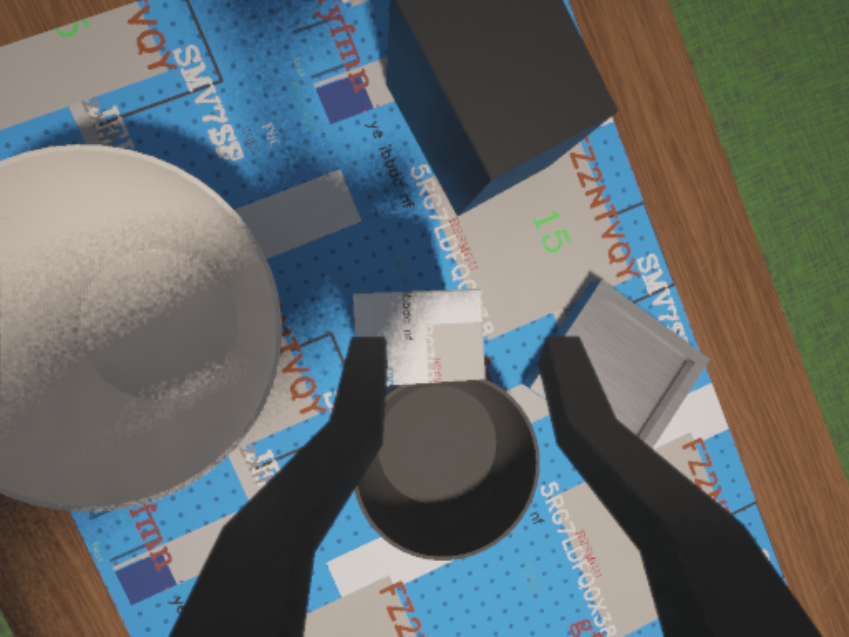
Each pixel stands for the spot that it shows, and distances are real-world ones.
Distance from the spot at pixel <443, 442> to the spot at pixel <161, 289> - 0.200 m
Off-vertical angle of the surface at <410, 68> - 0°
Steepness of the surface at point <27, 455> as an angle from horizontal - 66°
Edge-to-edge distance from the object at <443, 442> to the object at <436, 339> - 0.004 m
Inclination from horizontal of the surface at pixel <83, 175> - 67°
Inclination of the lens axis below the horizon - 84°
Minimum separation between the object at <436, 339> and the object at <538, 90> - 0.051 m
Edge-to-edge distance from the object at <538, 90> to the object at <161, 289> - 0.110 m
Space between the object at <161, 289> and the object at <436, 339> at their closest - 0.036 m
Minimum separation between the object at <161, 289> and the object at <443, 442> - 0.055 m
